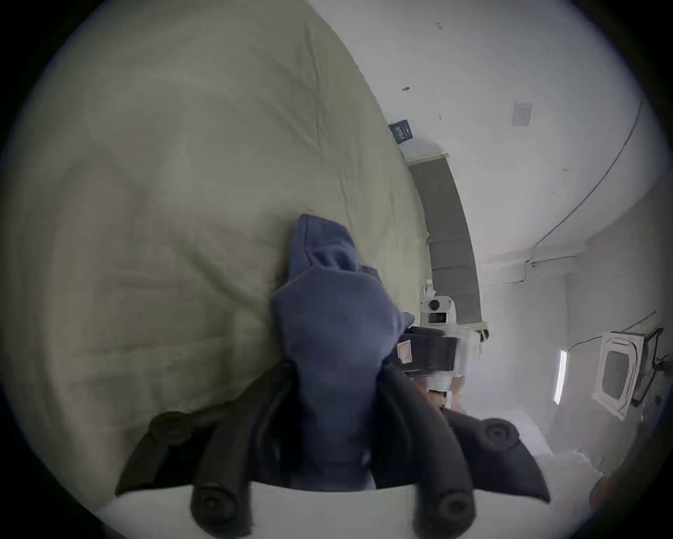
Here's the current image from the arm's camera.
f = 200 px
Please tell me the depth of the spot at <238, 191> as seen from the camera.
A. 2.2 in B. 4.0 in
B
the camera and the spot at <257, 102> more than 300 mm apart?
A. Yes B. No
B
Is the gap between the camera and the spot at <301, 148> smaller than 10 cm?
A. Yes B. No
B
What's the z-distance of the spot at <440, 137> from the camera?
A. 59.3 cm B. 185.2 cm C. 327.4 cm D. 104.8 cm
D
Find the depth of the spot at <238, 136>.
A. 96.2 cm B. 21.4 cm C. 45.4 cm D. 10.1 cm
D
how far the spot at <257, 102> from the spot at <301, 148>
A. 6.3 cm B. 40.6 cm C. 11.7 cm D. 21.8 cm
A
